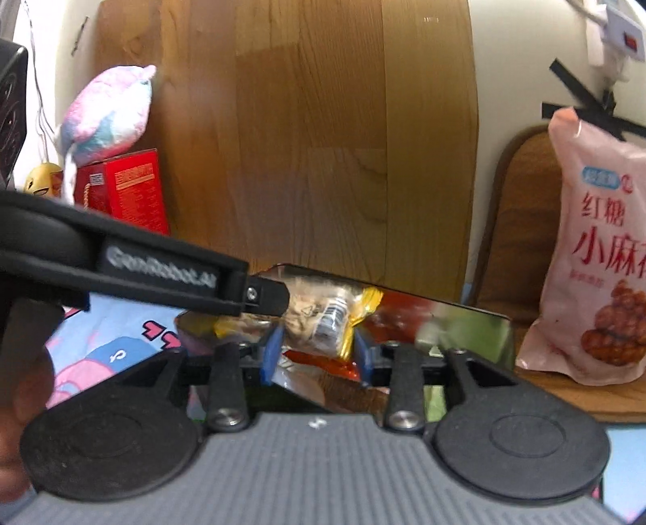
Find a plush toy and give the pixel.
[108, 111]
